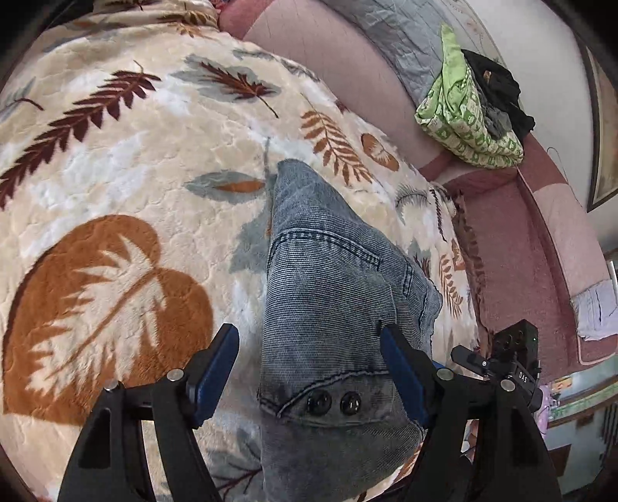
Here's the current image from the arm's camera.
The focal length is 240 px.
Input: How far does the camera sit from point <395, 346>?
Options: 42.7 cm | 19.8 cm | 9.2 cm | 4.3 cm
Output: 9.2 cm
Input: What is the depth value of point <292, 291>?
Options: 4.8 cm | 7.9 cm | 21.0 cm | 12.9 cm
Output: 12.9 cm
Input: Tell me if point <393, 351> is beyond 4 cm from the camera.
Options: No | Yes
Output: Yes
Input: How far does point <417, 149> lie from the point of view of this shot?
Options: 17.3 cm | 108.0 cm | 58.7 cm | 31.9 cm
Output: 58.7 cm
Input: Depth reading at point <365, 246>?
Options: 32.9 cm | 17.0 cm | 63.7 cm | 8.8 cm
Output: 17.0 cm
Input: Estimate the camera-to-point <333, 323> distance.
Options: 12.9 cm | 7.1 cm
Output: 12.9 cm
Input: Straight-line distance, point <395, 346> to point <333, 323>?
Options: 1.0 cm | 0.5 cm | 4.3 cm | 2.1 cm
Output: 4.3 cm
